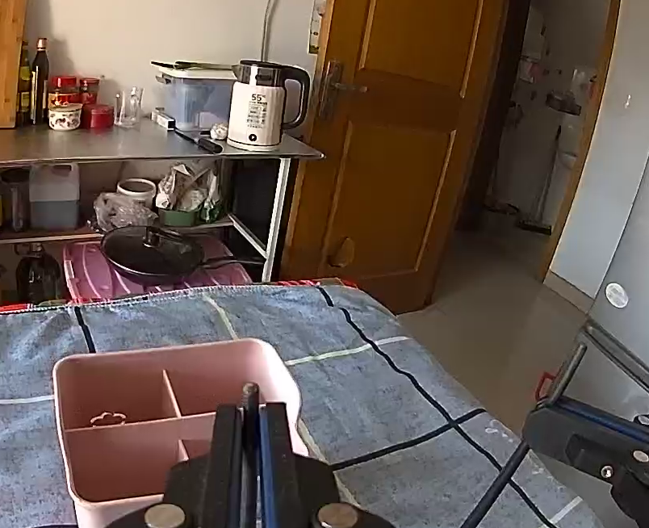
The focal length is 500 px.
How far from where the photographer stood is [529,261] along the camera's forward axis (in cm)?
321.0

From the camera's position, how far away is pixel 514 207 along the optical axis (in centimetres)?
369.9

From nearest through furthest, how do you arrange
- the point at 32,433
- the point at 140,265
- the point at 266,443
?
1. the point at 266,443
2. the point at 32,433
3. the point at 140,265

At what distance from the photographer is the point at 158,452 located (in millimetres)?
280

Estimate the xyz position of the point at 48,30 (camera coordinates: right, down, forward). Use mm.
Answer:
(-792, -719, 1197)

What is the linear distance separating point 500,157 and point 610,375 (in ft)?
9.105

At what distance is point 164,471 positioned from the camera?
28.8 centimetres

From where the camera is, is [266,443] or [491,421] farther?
[491,421]

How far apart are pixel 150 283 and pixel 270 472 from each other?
128.8 centimetres

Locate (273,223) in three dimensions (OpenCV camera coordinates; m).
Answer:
(-0.147, -0.118, 1.436)

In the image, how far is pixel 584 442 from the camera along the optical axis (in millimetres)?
155

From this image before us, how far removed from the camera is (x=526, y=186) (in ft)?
12.334

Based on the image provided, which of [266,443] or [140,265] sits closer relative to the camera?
[266,443]

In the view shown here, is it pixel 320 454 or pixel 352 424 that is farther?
pixel 352 424

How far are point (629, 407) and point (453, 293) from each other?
156.0 cm

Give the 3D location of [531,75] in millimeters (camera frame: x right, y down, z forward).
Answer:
(1584, -1397, 3304)

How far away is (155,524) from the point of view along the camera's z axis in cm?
7.0

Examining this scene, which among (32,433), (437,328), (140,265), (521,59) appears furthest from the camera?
(521,59)

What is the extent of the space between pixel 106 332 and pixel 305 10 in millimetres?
1522

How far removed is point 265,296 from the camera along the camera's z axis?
64.9cm

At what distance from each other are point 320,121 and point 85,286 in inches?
33.01

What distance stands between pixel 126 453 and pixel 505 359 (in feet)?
6.473

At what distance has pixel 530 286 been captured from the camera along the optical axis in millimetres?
2795
